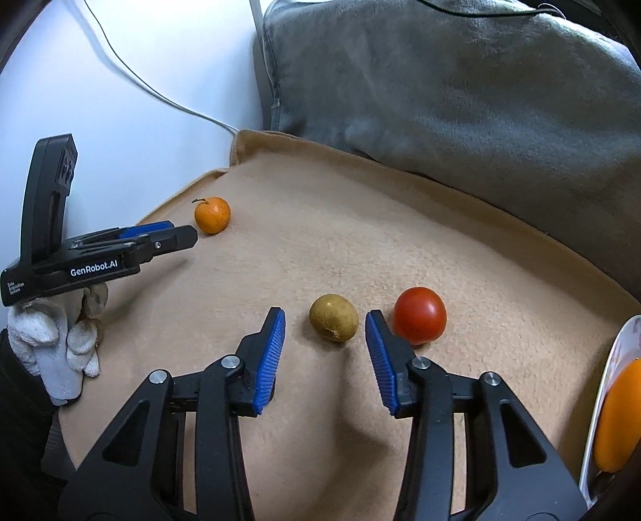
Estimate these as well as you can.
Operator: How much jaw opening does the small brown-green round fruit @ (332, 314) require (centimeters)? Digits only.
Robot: 2.9
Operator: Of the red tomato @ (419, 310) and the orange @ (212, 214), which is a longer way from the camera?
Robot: orange
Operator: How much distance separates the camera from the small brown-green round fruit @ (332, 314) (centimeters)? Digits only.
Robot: 13.2
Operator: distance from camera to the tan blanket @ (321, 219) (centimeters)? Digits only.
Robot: 21.0
